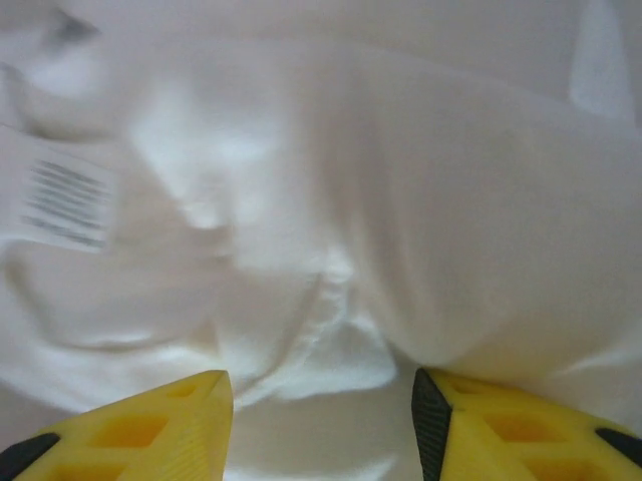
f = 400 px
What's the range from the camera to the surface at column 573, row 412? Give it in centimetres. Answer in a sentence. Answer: Measured from the camera, the surface at column 573, row 412 is 6.8 cm away.
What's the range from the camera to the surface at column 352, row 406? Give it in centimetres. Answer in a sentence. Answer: Measured from the camera, the surface at column 352, row 406 is 10.4 cm away.
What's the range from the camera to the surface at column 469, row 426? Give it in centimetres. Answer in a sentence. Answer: Measured from the camera, the surface at column 469, row 426 is 6.4 cm away.
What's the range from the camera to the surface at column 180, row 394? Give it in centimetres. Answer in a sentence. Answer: Measured from the camera, the surface at column 180, row 394 is 8.0 cm away.
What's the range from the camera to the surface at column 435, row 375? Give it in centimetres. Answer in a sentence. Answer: Measured from the camera, the surface at column 435, row 375 is 8.4 cm away.
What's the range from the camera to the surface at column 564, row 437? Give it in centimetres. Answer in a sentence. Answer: Measured from the camera, the surface at column 564, row 437 is 6.1 cm away.
